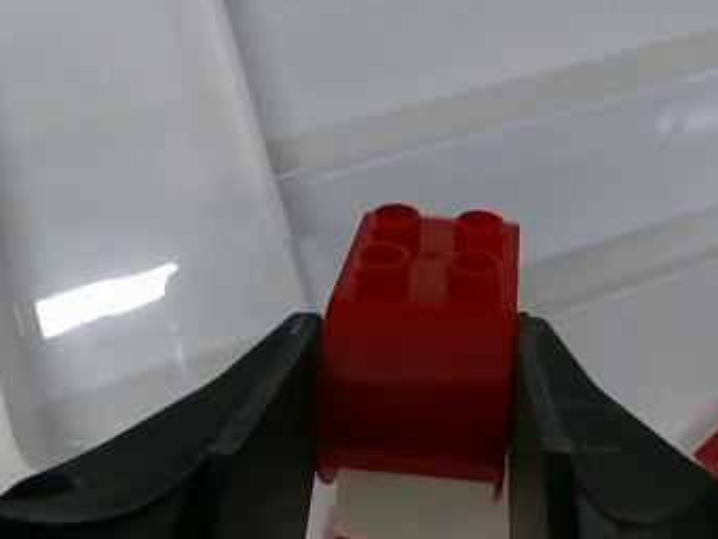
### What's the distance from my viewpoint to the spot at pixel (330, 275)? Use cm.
It's about 34.0 centimetres away.

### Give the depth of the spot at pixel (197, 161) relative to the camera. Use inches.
The camera is 13.1 inches from the spot at pixel (197, 161).

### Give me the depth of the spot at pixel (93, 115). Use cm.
Looks like 32.6 centimetres.

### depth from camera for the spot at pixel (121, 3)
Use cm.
The camera is 32.7 centimetres from the spot at pixel (121, 3).

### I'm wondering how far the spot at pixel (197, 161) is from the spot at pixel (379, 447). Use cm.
They're about 21.9 centimetres apart.

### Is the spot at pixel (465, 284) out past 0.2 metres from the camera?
No

